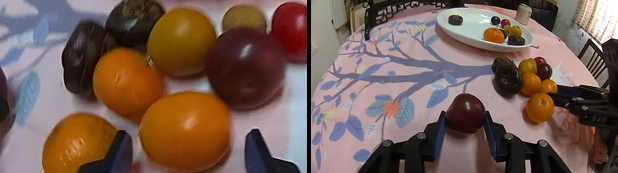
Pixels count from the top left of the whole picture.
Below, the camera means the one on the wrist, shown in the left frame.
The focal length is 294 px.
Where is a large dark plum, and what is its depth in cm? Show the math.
Location: (244, 66)
Endpoints: (238, 111), (251, 27)
Apparent size = sqrt((251 - 238)^2 + (111 - 27)^2) = 85 px
Physical size ≈ 3.8 cm
Distance = focal length * physical size / apparent size = 294 * 3.8 / 85 = 13.1 cm
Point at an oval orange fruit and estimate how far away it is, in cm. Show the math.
Location: (184, 132)
Endpoints: (138, 133), (231, 133)
Apparent size = 231 - 138 = 93 px
Physical size ≈ 3.9 cm
Distance = focal length * physical size / apparent size = 294 * 3.9 / 93 = 12.3 cm
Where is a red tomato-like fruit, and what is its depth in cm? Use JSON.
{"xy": [298, 29], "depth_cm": 13.9}
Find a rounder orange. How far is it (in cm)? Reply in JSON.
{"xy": [74, 147], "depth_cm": 11.2}
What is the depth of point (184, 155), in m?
0.113
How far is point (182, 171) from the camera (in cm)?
11.8
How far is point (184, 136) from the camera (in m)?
0.113
